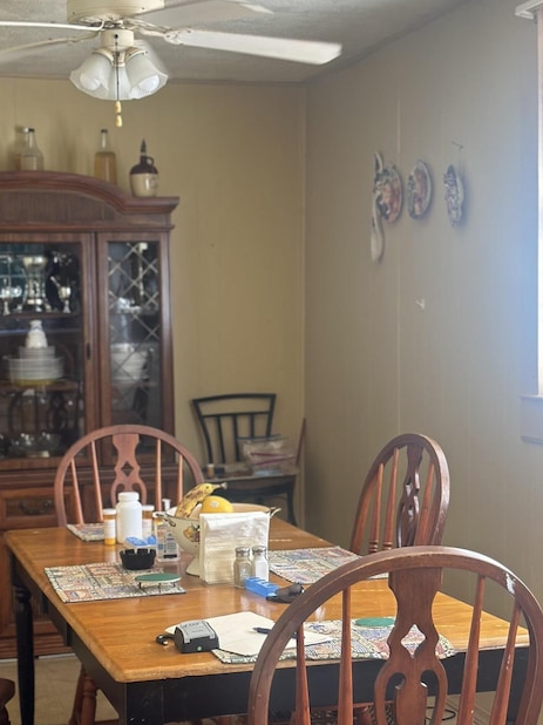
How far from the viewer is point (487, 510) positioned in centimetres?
377

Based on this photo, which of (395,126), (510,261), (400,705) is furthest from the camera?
(395,126)

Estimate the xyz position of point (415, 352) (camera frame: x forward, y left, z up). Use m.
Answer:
(4.29, -0.55, 0.04)

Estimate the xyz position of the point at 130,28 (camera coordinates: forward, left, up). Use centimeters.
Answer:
(281, 36, 84)

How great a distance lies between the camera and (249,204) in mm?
5370

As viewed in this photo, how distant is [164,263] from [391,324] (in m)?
1.03

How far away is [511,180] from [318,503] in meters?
2.19

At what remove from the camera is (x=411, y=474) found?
2990 mm

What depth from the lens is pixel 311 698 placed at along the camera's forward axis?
2.04m

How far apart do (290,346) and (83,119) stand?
4.79ft

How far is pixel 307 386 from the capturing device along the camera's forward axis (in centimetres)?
545

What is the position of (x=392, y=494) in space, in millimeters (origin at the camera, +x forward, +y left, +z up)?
(3091, -334, -365)

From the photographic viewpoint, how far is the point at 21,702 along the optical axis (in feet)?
11.2

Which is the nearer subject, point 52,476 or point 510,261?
point 510,261

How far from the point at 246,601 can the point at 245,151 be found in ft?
10.6

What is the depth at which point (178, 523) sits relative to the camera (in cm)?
287

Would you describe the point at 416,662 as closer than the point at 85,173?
Yes

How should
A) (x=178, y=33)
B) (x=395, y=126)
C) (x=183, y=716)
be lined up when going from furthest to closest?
(x=395, y=126) → (x=178, y=33) → (x=183, y=716)

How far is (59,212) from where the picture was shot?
183 inches

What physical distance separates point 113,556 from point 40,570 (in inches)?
9.1

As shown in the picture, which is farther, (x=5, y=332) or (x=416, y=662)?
(x=5, y=332)

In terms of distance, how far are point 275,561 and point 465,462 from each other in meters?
1.21

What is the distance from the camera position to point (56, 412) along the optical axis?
4.77 m
